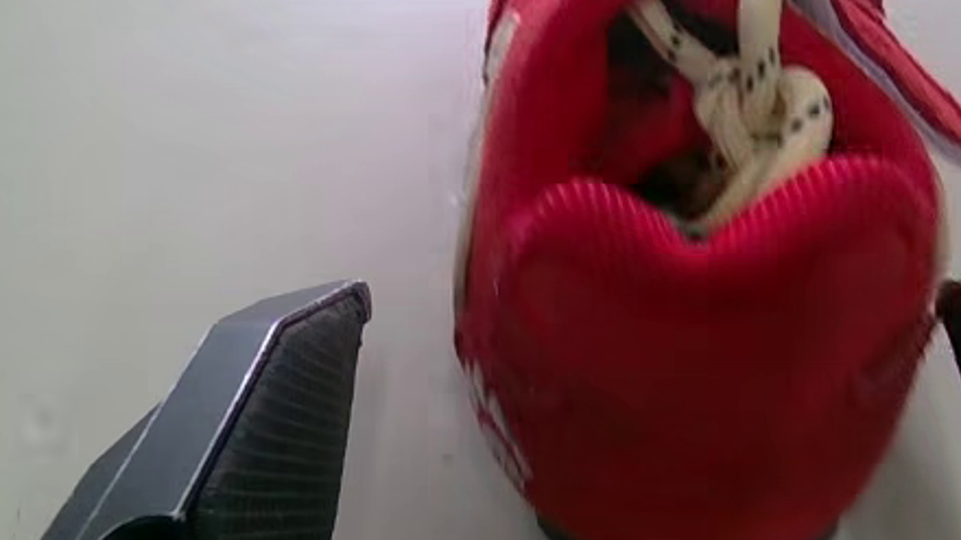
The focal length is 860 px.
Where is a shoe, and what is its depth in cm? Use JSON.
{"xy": [702, 254], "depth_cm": 7.4}
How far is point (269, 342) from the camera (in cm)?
7.8
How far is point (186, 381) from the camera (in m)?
0.07
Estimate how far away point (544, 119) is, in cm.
9.2
